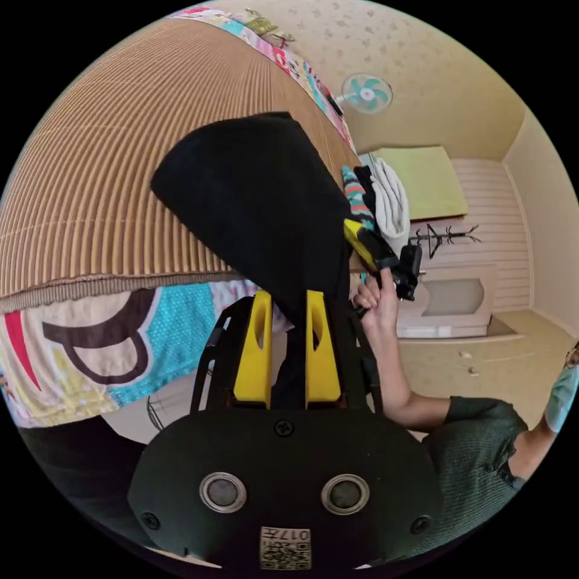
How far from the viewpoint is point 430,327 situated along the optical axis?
7.088 ft

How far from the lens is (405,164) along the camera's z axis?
64.50 inches

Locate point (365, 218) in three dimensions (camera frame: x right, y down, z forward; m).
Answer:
(0.292, -0.304, 0.589)

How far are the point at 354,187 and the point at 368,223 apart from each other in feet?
0.67

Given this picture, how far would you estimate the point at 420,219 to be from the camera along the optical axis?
1801mm

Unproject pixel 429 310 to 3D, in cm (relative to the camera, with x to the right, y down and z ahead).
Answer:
(212.8, 22.3, 210.0)

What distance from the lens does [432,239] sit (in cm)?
188.6

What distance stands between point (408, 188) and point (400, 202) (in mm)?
2010

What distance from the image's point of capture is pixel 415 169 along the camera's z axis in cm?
159.9

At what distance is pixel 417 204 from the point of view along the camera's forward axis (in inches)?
68.70

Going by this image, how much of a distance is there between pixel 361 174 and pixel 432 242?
2.11 meters

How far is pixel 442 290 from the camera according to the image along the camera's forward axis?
1918mm

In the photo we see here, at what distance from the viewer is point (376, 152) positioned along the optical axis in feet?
5.71

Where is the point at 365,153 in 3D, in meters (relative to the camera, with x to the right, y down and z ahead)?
(1.087, -2.072, 1.818)

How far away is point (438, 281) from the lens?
1919mm
